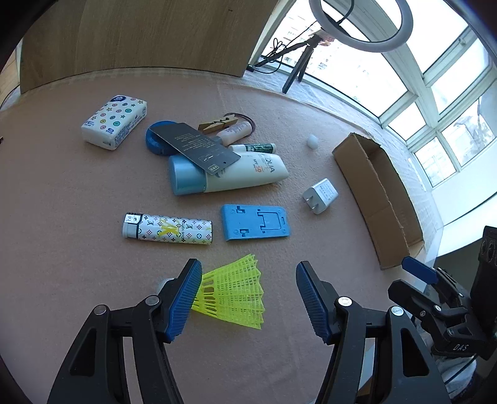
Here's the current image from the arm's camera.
Exchanging the yellow plastic shuttlecock with the white charger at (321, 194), does the white charger travel toward the image's right or left side?
1) right
2) left
2) left
If a crop box centered on the white charger were slid until it was centered on the yellow plastic shuttlecock, would it slide left or right?
1) right
2) left
2) left
To crop the sunscreen tube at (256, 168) out of the photo while keeping the yellow plastic shuttlecock, which edge should you trim from: top or bottom?
1) top
2) bottom
1) top
In a top-to-bottom list of what's in the photo, would the white charger be placed ahead of the yellow plastic shuttlecock?
1) no
2) yes
2) yes
